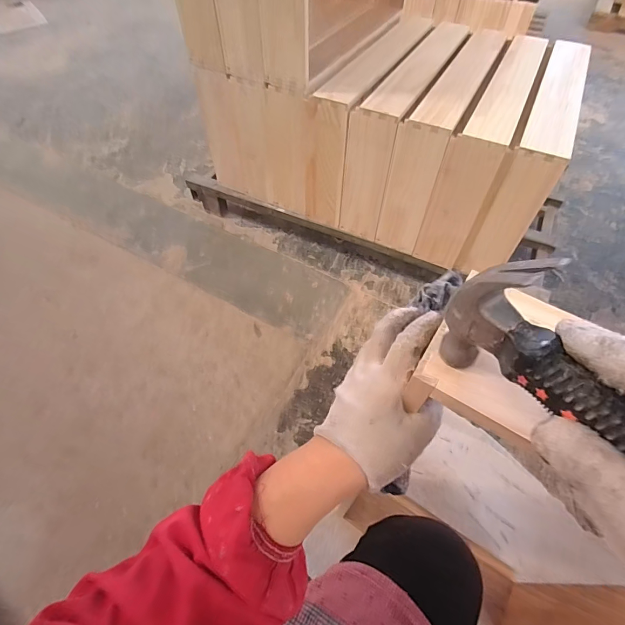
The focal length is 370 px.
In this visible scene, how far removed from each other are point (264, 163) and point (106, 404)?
2.692 feet

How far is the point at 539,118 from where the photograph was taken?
849 millimetres

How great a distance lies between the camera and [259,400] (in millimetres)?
976

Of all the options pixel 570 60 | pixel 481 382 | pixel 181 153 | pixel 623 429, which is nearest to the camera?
pixel 623 429

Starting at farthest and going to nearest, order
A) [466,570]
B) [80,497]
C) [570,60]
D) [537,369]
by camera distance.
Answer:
[570,60], [80,497], [466,570], [537,369]

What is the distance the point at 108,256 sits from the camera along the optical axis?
4.227 feet

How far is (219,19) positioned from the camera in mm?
874

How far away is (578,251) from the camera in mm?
1378

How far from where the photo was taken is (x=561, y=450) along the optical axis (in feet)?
0.535

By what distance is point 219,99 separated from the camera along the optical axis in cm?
105.2

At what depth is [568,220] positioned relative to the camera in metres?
1.482

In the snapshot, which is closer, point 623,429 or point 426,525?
point 623,429

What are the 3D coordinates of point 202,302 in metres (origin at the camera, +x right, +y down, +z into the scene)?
(-0.346, -0.031, 1.163)

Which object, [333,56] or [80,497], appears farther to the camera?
[333,56]

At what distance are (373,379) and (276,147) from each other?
0.970 metres

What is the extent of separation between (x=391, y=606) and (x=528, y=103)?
106.2 cm

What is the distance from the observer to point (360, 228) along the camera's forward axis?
1118mm

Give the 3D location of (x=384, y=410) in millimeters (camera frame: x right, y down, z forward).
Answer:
(52, 72, 270)

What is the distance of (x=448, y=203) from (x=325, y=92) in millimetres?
401

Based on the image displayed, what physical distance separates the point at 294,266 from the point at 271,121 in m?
0.442

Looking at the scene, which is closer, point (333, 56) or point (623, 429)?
point (623, 429)

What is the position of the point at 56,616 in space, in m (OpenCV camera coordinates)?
(-0.171, 0.203, 0.246)

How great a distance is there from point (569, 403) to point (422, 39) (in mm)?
1343
